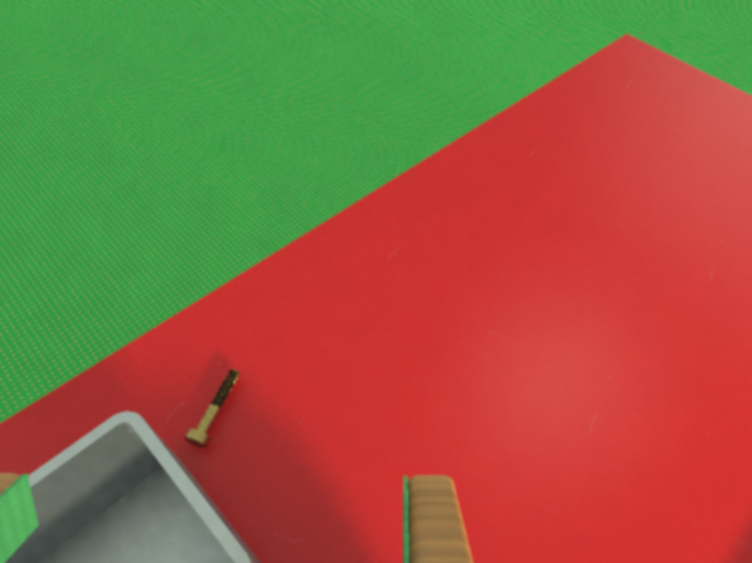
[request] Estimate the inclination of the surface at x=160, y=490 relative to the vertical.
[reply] 90 degrees
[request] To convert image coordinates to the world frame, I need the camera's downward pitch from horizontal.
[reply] 55 degrees
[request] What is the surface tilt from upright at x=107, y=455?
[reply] 0 degrees
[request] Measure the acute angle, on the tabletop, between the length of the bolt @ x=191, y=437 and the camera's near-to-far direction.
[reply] 16 degrees
